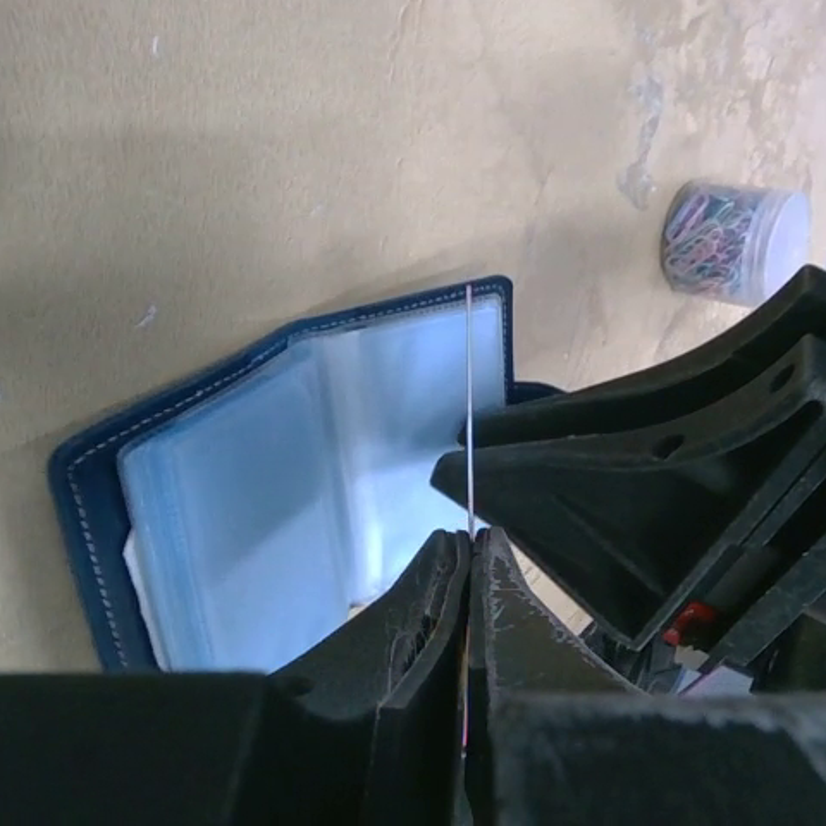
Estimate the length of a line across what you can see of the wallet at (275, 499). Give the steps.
True size: about 15.1 cm
Endpoints: (81, 598), (514, 379)
Apparent size = sqrt((514 - 81)^2 + (598 - 379)^2) = 485 px
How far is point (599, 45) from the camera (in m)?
0.29
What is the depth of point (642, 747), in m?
0.03
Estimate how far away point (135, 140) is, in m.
0.16
